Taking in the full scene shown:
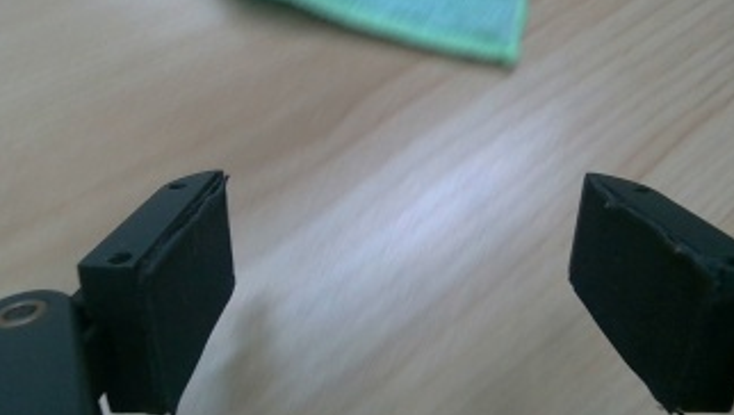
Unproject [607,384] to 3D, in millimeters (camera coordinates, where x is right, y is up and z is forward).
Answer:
(61, -45, 124)

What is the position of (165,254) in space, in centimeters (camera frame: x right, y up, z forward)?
(-3.0, -0.7, 7.5)

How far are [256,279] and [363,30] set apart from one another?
3.72 inches

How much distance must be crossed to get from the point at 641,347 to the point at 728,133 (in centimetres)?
12.0

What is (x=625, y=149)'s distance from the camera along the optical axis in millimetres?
157

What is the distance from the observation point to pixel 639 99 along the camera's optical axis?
0.549 ft

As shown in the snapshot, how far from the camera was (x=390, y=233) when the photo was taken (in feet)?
0.452

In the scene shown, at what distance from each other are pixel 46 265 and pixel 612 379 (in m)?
0.148

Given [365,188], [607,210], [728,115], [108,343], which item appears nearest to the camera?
[108,343]

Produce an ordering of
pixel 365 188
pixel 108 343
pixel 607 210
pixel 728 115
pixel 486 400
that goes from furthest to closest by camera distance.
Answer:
pixel 728 115 → pixel 365 188 → pixel 486 400 → pixel 607 210 → pixel 108 343

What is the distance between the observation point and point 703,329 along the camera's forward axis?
2.79 inches

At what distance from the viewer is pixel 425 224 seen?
14.0 cm

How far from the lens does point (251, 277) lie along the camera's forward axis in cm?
13.0

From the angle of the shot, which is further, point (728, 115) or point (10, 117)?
point (728, 115)

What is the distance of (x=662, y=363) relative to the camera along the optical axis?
3.09 inches

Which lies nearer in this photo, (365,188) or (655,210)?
(655,210)

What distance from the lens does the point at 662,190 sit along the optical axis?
0.499 feet

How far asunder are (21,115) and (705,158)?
8.37 inches

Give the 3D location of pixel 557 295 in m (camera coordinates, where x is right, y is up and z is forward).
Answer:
(0.052, -0.024, 0.133)

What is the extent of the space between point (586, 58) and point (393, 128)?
0.256ft

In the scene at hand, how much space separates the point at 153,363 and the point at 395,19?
0.467 feet

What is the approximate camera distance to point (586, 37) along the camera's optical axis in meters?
0.179

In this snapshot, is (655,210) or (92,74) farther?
(92,74)
